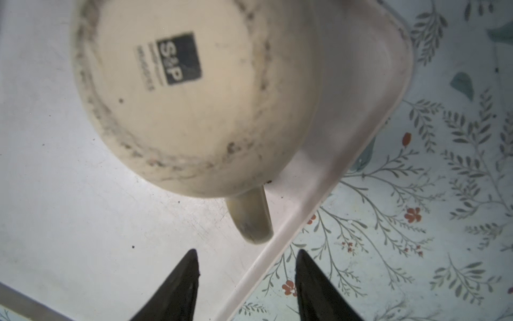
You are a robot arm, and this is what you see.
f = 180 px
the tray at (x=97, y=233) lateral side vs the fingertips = Left
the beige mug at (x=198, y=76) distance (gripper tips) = 3.4 inches
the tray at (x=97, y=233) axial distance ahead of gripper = 2.1 inches
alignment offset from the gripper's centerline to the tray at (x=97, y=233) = 5.5 inches left / 1.7 inches down
